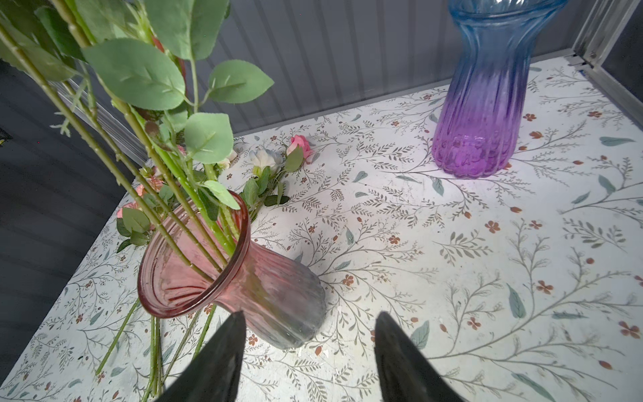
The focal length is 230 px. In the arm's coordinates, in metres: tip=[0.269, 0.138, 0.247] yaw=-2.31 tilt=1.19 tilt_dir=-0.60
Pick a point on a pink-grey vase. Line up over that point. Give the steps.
Pink-grey vase: pixel (264, 283)
Spot straight below the gripper: (374, 370)
Gap right in the image ≈ -0.070 m
Gap up in the image ≈ 0.054 m
Image right, in the arm's axes = (cos(yaw), sin(yaw)) = (cos(-2.31), sin(-2.31)) = (-0.674, -0.739)
Image up, in the arm's axes = (-sin(yaw), cos(yaw)) = (0.739, -0.674)
Move = gap right × image right + gap up × image up = -0.070 × (-0.674, -0.739) + 0.054 × (0.739, -0.674) = (0.087, 0.015) m
Goal = tip + move = (0.269, 0.138) + (0.087, 0.015) = (0.356, 0.153) m
Length of the move = √(0.087² + 0.015²) = 0.088 m
Lined up before the move (within 0.02 m)? 0.088 ≥ 0.02, so no
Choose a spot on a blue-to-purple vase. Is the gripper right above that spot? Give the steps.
Blue-to-purple vase: pixel (501, 25)
Spot straight below the gripper: (374, 370)
Gap right in the image ≈ 0.182 m
Gap up in the image ≈ 0.219 m
Image right, in the arm's axes = (cos(yaw), sin(yaw)) = (cos(-2.31), sin(-2.31)) = (-0.674, -0.739)
Image up, in the arm's axes = (-sin(yaw), cos(yaw)) = (0.739, -0.674)
Move = gap right × image right + gap up × image up = 0.182 × (-0.674, -0.739) + 0.219 × (0.739, -0.674) = (0.039, -0.282) m
Goal = tip + move = (0.269, 0.138) + (0.039, -0.282) = (0.308, -0.144) m
Length of the move = √(0.039² + (-0.282)²) = 0.285 m
Lined up (within 0.02 m)? 0.285 ≥ 0.02, so no
